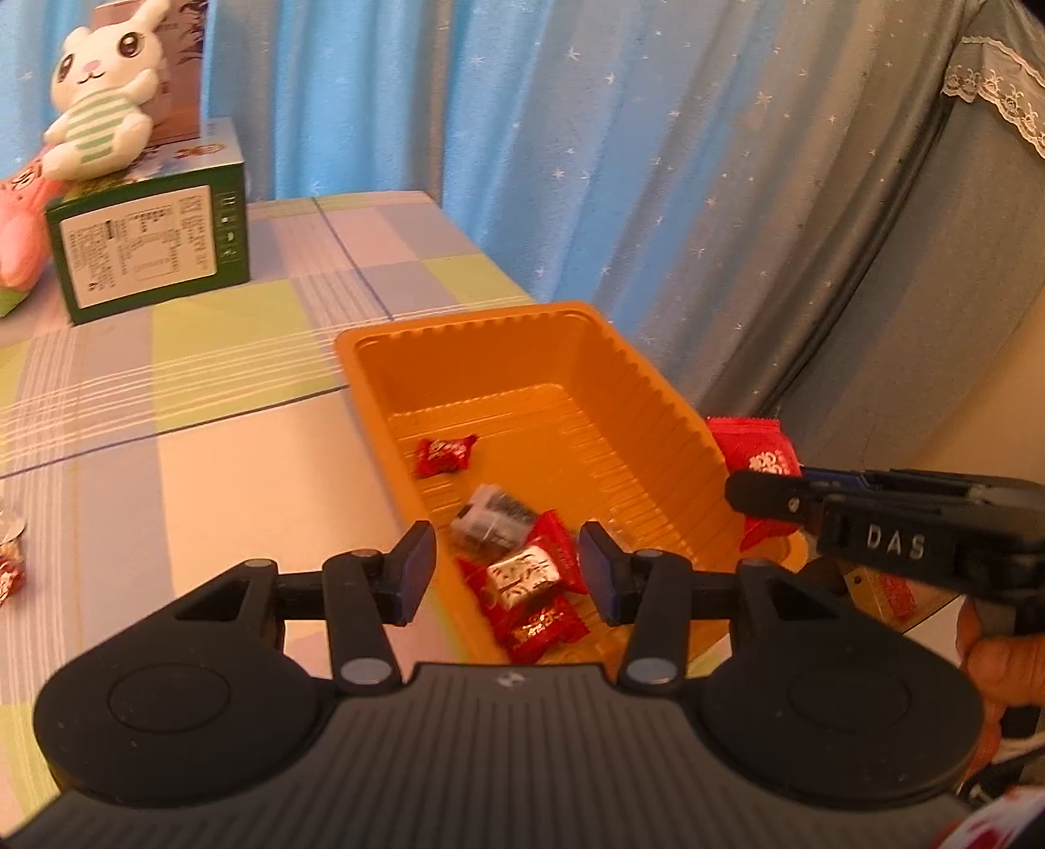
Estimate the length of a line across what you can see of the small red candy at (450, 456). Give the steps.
Real span ≈ 3.8 cm
Edge pixels: (415, 459), (470, 455)
Span in the image = √((470 − 415)² + (459 − 455)²) = 55 px
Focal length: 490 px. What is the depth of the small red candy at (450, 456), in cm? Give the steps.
Depth = focal length × real span ÷ span in the image = 490 × 3.8 ÷ 55 = 33.9 cm
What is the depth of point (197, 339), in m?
0.359
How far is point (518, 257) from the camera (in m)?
0.877
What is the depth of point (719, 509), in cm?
30.5
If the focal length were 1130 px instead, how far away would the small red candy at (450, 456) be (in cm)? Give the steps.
Depth = focal length × real span ÷ span in the image = 1130 × 3.8 ÷ 55 = 78.1 cm
